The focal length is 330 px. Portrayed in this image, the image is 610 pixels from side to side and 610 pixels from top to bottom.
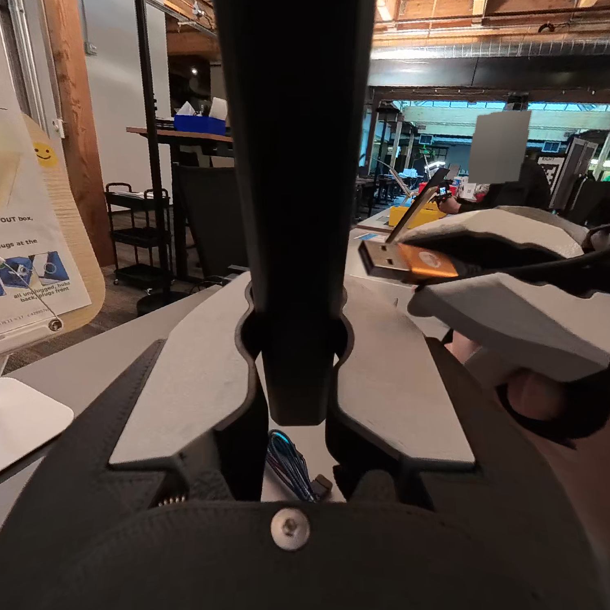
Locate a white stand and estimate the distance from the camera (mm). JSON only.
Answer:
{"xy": [15, 416], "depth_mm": 382}

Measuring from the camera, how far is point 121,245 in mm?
3408

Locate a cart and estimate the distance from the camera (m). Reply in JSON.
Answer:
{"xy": [137, 231], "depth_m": 2.459}

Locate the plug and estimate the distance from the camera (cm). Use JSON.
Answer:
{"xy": [383, 260], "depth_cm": 9.6}

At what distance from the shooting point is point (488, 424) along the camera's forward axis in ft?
0.230

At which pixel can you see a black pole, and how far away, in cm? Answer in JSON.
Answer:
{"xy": [150, 121], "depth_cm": 171.4}

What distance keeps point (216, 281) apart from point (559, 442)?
72.5cm

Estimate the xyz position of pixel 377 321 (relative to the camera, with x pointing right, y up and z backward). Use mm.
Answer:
(22, -5, -100)

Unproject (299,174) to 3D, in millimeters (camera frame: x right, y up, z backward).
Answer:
(-1, 25, -61)

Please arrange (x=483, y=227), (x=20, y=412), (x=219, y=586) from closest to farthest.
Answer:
(x=219, y=586) < (x=483, y=227) < (x=20, y=412)

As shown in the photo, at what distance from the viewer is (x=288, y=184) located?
2.47 inches

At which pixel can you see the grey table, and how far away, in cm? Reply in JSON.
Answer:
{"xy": [112, 353], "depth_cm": 52.2}

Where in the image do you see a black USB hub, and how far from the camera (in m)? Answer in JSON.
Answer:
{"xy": [290, 121], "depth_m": 0.055}

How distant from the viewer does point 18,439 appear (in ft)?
1.164

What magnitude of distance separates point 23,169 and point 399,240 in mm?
389

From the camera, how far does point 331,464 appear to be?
1.229ft

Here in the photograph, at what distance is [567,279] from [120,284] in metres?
2.903

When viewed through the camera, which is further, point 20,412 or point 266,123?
point 20,412

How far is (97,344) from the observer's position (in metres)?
0.542

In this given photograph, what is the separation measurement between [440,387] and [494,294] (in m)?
0.035

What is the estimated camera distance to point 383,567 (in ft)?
0.153

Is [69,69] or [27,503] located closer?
[27,503]

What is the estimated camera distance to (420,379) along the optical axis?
0.081 meters
